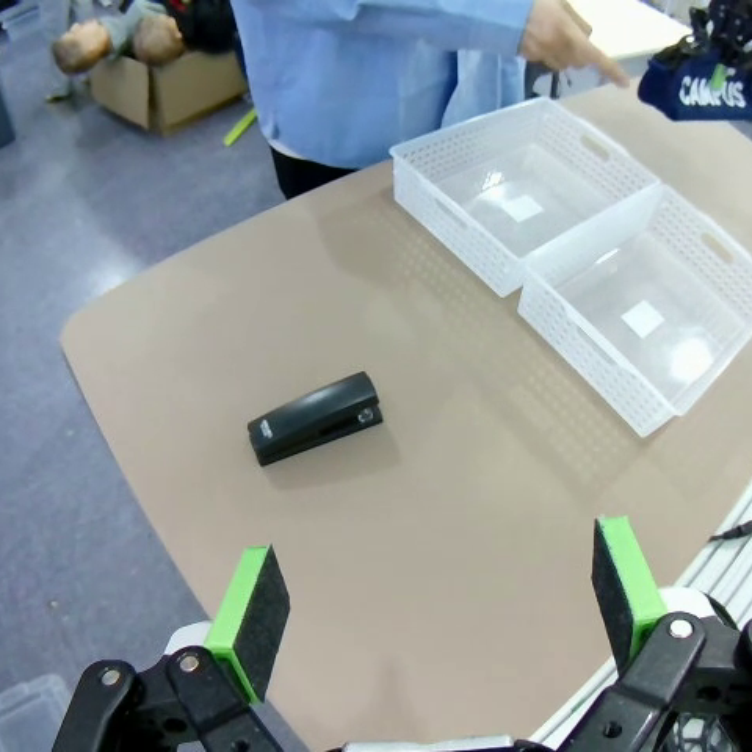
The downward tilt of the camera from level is 59 deg.
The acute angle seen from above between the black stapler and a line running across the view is 25 deg.
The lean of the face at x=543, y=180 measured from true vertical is 89 deg.
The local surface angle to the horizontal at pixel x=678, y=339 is 0 deg.
